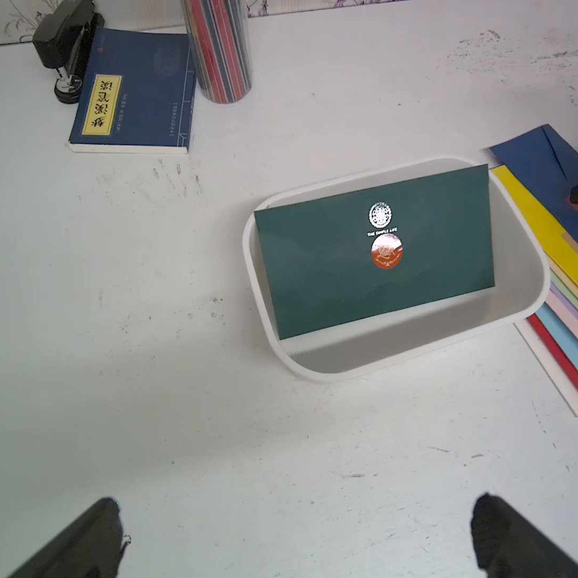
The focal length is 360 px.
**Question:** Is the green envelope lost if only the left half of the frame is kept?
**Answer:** Yes.

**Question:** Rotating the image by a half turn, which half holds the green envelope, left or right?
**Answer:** Left.

